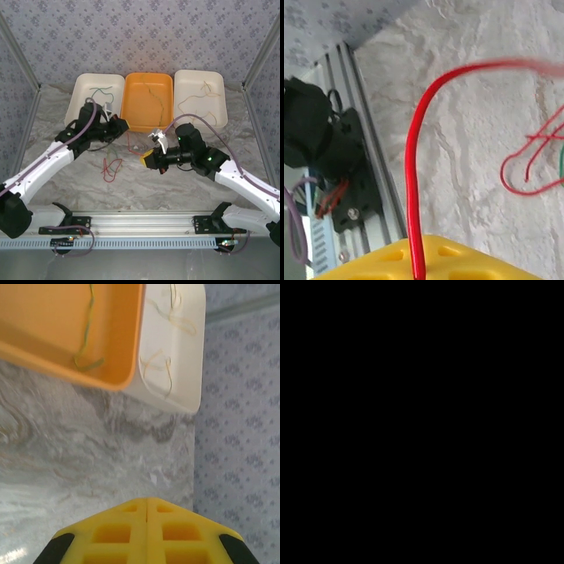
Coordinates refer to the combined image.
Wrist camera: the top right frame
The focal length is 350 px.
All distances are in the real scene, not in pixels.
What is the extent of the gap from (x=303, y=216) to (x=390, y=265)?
1.511 ft

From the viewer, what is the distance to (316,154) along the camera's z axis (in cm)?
41.4

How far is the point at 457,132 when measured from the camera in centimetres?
42.1

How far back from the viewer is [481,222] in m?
0.35

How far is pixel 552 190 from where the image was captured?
32.8 cm

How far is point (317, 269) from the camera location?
43.0 centimetres

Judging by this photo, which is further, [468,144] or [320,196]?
[320,196]

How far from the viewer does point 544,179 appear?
337mm

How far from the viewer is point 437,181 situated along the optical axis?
1.315 feet

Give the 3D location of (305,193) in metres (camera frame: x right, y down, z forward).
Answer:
(-0.178, 0.080, 0.520)

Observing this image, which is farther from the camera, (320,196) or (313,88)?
(320,196)

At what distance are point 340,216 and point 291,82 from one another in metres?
0.18

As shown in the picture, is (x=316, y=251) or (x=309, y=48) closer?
(x=316, y=251)

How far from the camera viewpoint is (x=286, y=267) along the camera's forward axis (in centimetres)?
46.6

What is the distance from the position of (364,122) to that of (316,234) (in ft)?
0.56

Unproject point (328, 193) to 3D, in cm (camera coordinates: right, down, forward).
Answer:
(-12.9, 7.1, 46.4)

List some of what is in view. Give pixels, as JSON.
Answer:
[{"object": "red cable", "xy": [413, 158]}]

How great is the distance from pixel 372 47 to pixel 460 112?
10.71 inches
